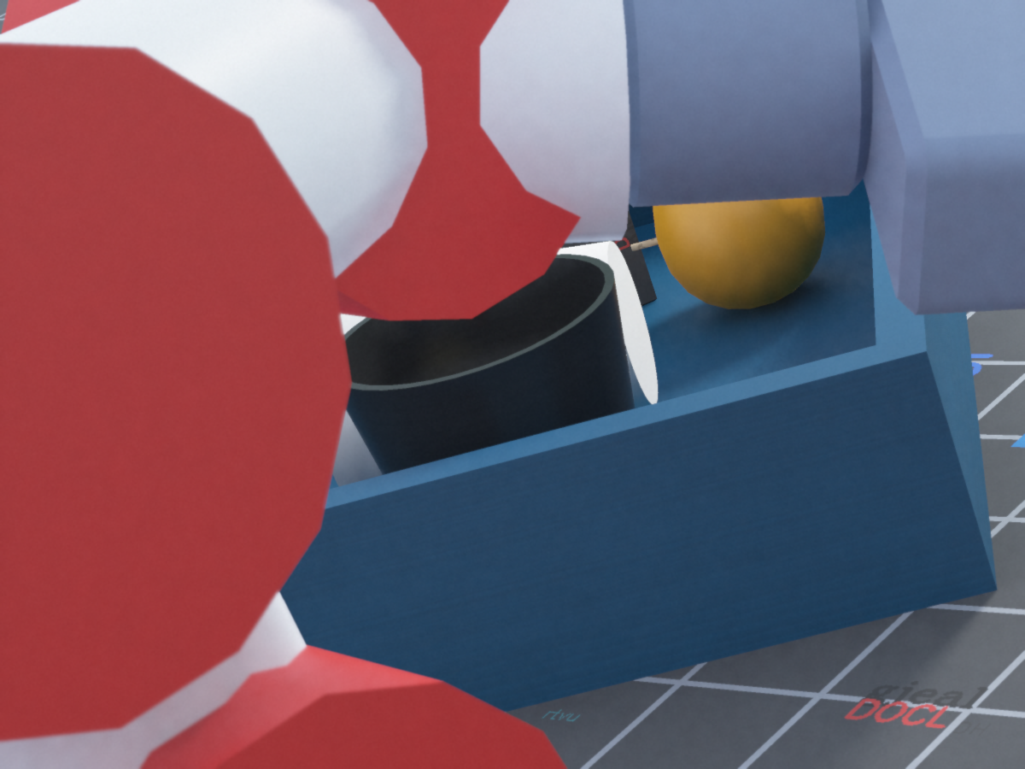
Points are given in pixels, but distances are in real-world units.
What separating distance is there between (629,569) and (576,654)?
3.1 cm

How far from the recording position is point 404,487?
952 mm

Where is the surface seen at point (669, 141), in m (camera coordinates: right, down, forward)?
(0.034, -0.052, 0.729)

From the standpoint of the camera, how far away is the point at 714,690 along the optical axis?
0.947 meters

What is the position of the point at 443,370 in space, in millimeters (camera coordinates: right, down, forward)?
(-21, -4, 1058)

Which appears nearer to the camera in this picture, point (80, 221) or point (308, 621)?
point (80, 221)

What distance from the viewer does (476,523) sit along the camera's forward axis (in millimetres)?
954

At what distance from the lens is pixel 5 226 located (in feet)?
1.473

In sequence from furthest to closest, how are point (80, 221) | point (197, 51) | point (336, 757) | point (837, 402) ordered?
point (837, 402), point (197, 51), point (336, 757), point (80, 221)

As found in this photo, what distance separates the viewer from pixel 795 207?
1171 mm

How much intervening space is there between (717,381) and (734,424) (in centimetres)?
21.6

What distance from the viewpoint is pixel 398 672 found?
1.664 feet

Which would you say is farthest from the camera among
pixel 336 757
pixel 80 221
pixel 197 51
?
pixel 197 51

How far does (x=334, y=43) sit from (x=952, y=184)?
0.131 metres

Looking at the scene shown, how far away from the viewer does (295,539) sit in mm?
482

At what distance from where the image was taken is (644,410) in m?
0.948

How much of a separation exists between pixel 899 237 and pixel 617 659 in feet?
0.942

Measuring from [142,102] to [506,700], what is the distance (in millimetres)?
533

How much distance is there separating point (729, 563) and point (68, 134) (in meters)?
0.520

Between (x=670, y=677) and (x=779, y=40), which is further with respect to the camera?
(x=670, y=677)

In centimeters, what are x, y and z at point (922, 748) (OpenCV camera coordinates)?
(10.6, 9.4, 87.9)

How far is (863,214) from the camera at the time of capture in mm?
1258
